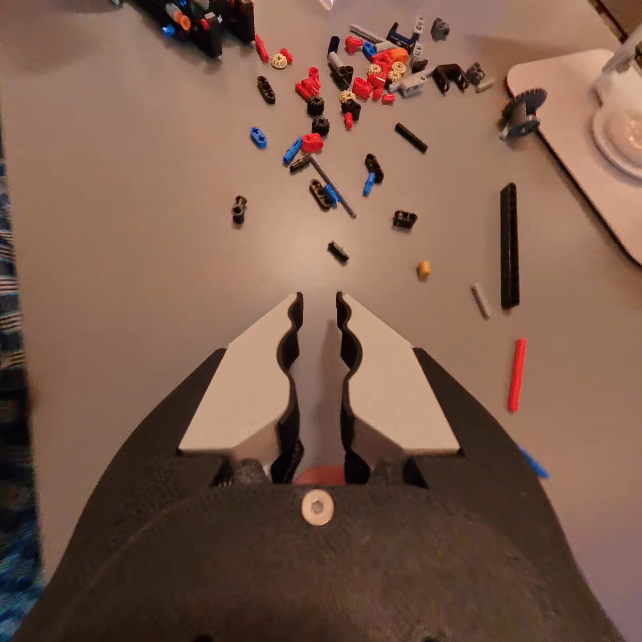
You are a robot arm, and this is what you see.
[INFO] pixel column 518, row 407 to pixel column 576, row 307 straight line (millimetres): 96
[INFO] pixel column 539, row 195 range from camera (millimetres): 220
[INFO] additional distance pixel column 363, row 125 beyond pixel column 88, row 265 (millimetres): 60
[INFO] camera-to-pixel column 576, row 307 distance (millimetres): 196
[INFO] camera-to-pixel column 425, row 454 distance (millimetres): 63
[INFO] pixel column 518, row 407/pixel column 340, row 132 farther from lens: pixel column 340, row 132
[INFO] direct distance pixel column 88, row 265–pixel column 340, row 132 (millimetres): 194
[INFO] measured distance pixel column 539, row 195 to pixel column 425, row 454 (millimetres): 258
